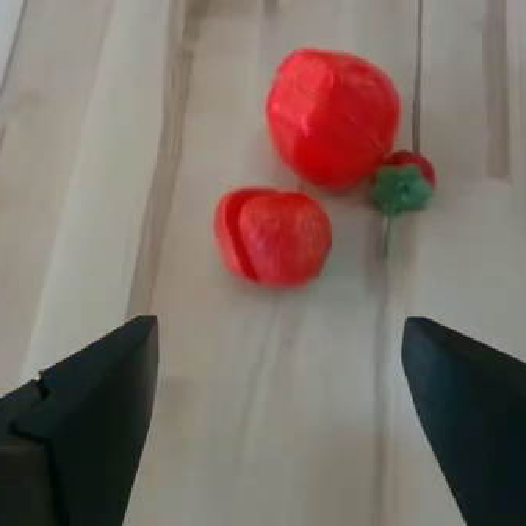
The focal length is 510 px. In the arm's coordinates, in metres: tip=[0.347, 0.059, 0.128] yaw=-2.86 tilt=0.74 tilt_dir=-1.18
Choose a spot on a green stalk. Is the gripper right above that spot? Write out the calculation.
Green stalk: at (404, 182)
Where the gripper would land: (288, 398)
Gap right in the image ≈ 0.056 m
Gap up in the image ≈ 0.091 m
Image right, in the arm's axes = (cos(yaw), sin(yaw)) = (cos(-2.86), sin(-2.86)) = (-0.961, -0.278)
Image up, in the arm's axes = (-sin(yaw), cos(yaw)) = (0.278, -0.961)
Move = gap right · image right + gap up · image up = 0.056 · (-0.961, -0.278) + 0.091 · (0.278, -0.961) = (-0.029, -0.103) m
Goal = tip + move = (0.347, 0.059) + (-0.029, -0.103) = (0.318, -0.044) m
Distance to move = √((-0.029)² + (-0.103)²) = 0.107 m
Lined up (within 0.02 m)? 0.107 ≥ 0.02, so no
